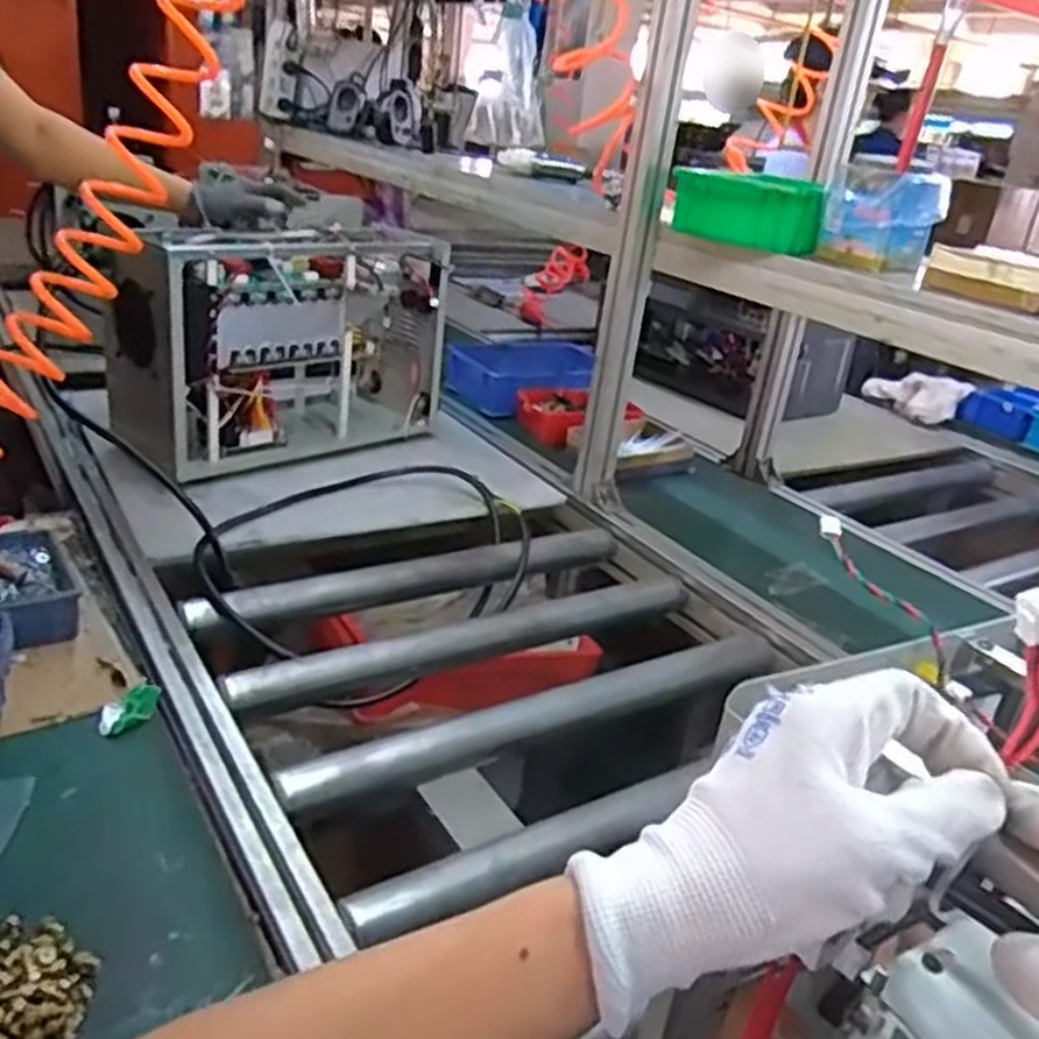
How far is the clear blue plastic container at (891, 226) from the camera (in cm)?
99.5
